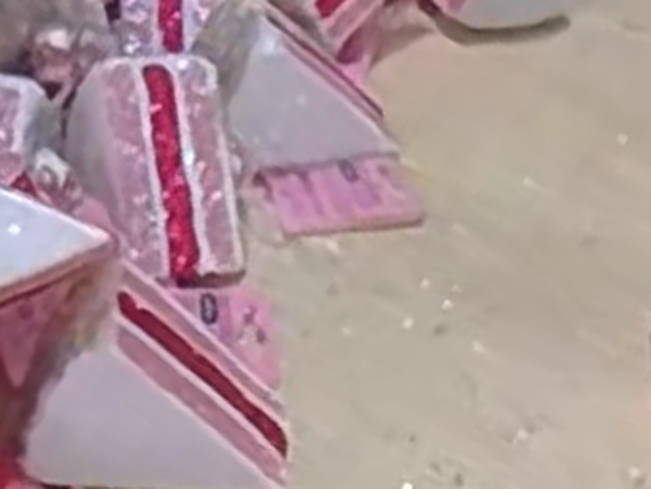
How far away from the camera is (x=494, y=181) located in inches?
26.47

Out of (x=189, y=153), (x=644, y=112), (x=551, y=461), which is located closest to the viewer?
(x=551, y=461)

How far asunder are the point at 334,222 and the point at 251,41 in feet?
0.272

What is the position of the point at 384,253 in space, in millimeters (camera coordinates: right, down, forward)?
(24, 4, 623)

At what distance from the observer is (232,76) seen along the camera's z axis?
0.627m

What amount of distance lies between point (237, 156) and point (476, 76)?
0.560 feet

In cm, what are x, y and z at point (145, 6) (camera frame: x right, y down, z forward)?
(-8.4, -11.1, 70.4)

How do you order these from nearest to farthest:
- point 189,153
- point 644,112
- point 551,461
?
1. point 551,461
2. point 189,153
3. point 644,112

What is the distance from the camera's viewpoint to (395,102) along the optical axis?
714 mm

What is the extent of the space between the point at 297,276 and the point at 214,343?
7.9 cm

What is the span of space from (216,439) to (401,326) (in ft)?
0.403

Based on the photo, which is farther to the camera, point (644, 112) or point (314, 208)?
point (644, 112)

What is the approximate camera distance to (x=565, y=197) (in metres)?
0.670

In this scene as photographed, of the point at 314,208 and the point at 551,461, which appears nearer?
the point at 551,461

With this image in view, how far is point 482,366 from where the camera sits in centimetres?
57.3

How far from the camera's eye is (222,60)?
63.0 centimetres

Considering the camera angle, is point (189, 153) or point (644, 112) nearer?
point (189, 153)

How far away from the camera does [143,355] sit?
474mm

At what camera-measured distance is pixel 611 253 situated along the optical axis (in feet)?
2.102

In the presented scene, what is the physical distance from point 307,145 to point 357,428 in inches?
6.37

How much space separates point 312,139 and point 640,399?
18.3 cm

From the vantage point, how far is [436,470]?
1.711 feet

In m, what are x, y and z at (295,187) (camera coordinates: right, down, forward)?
(-0.013, -0.024, 0.647)
